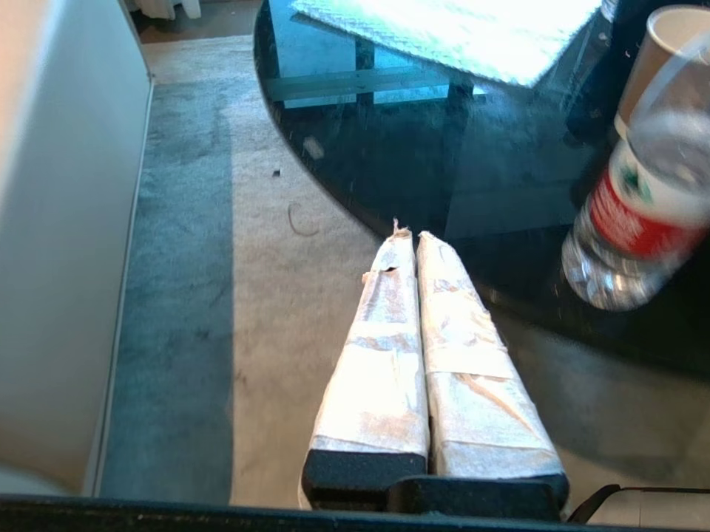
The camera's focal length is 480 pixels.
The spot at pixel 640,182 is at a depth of 24.9 cm.
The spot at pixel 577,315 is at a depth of 32.7 cm.
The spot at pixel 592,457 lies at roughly 68.3 cm from the camera.
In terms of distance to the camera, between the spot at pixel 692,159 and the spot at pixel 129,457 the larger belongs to the spot at pixel 129,457.
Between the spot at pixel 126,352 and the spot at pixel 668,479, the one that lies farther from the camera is the spot at pixel 126,352.
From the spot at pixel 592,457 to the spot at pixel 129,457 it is 67.5 cm.
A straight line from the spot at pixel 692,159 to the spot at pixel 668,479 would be 63.8 cm long.
